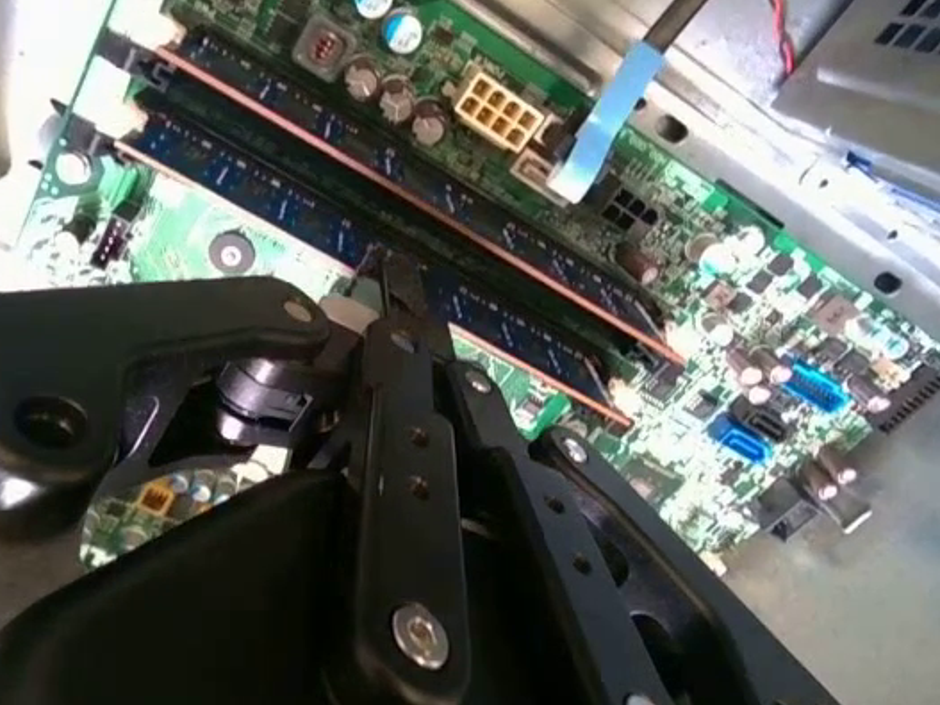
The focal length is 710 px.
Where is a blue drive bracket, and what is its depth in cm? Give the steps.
Location: (573, 177)
Endpoints: (560, 197), (655, 48)
Size in the image = sqrt((655 - 560)**2 + (197 - 48)**2) = 177 px
Physical size ~ 3.7 cm
Depth = focal length * physical size / size in the image = 710 * 3.7 / 177 = 14.8 cm
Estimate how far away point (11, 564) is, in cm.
6.4
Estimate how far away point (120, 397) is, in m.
0.075
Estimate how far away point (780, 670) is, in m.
0.084
